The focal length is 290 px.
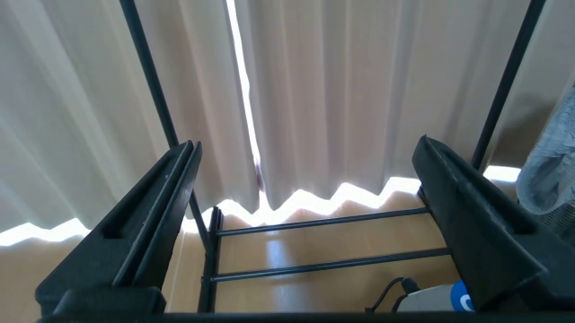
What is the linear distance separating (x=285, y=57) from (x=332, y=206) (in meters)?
0.534

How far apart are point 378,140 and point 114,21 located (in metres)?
0.762

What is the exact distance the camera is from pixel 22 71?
2.353 feet

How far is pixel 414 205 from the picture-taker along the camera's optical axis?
1.000m

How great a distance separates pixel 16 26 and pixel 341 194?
3.259 feet

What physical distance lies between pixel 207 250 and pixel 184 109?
41.7 centimetres

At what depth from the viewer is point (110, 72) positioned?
2.397 ft

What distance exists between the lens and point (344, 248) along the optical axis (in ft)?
2.947

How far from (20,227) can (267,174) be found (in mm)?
923

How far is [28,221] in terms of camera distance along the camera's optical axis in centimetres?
102.3

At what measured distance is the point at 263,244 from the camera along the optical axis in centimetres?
93.3

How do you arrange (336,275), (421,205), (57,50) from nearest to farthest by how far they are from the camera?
(57,50), (336,275), (421,205)

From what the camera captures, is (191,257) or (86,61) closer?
(86,61)

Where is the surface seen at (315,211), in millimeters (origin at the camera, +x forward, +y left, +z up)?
(1019, -110, -179)

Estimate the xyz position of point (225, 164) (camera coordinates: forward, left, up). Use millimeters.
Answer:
(949, 187, -16)

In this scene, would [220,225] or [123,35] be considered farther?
[220,225]

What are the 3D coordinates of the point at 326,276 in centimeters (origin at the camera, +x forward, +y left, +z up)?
(82.9, -12.1, -33.3)

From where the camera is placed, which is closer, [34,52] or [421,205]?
[34,52]

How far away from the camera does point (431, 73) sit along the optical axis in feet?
2.652

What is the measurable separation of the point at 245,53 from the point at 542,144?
0.627 metres

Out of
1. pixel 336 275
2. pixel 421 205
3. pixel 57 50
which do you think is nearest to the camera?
pixel 57 50

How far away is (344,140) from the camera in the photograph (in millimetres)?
932

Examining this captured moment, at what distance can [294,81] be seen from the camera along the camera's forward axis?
78.7 centimetres
